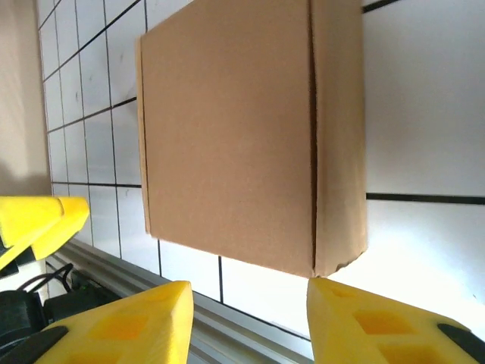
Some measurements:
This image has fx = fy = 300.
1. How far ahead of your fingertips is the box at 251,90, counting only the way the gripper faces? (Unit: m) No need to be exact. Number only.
0.09
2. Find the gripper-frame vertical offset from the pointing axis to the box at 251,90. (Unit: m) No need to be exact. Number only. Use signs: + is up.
0.05
